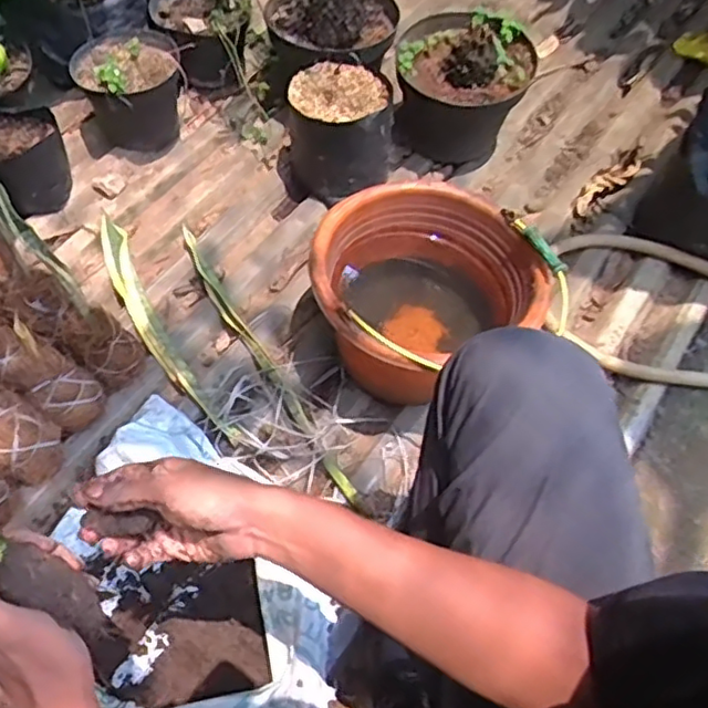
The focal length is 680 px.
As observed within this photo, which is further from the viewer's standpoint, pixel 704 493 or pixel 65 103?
pixel 65 103

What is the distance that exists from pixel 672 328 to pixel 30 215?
0.980 meters

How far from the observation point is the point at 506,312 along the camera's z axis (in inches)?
34.62

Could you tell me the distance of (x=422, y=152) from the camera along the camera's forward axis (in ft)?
4.039

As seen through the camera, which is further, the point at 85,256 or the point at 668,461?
the point at 85,256

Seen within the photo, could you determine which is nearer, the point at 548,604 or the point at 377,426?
the point at 548,604

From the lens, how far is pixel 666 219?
115.9 cm

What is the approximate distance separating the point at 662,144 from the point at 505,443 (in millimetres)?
1054

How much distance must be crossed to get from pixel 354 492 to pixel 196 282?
0.402m

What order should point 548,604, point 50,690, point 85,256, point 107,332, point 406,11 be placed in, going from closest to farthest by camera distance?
point 50,690 → point 548,604 → point 107,332 → point 85,256 → point 406,11

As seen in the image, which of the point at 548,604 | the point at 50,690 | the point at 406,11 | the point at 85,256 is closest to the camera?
the point at 50,690

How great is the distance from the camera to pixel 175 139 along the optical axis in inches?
46.86

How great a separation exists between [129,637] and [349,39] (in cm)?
95.6

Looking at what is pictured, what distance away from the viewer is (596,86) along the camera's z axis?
1.412 meters

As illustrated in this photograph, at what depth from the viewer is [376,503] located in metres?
0.847

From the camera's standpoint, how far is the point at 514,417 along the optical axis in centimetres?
44.4

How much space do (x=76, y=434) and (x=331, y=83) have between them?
639mm

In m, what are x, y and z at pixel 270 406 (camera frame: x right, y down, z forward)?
(-0.112, 0.070, 0.894)

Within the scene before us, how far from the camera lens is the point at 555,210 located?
1.224 meters

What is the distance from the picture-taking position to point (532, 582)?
0.431 meters

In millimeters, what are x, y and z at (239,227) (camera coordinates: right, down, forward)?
(-187, -204, 1093)

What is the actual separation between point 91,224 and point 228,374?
0.349 meters

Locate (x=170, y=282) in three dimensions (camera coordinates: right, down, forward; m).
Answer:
(-0.277, -0.107, 1.009)
